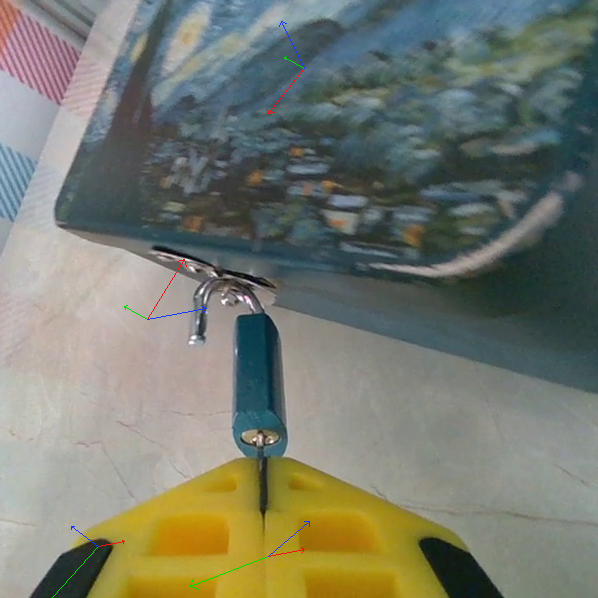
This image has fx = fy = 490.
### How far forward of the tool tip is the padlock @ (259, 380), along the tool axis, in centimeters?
1.4

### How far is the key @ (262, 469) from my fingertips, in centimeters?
1.1

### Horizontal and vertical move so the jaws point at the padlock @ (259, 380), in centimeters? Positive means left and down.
[0.1, -1.4]

